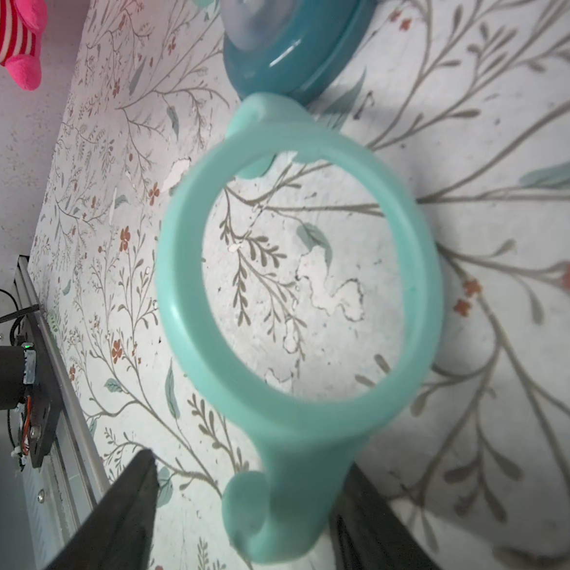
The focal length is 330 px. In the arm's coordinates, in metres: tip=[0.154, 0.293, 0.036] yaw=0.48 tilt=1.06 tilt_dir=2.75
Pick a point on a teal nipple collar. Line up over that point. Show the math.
Teal nipple collar: pixel (295, 45)
Where the gripper would land: (243, 471)
Gap right in the picture ≈ 0.023 m
Gap up in the picture ≈ 0.130 m
Picture right, in the arm's axes = (cos(yaw), sin(yaw)) = (cos(0.48), sin(0.48)) = (0.887, 0.462)
Picture up, in the arm's axes = (-sin(yaw), cos(yaw)) = (-0.462, 0.887)
Move = gap right × picture right + gap up × picture up = 0.023 × (0.887, 0.462) + 0.130 × (-0.462, 0.887) = (-0.040, 0.126) m
New position = tip + move = (0.154, 0.293) + (-0.040, 0.126) = (0.114, 0.419) m
Distance to move = √((-0.040)² + 0.126²) = 0.132 m
Already lined up (within 0.02 m)? 0.132 ≥ 0.02, so no
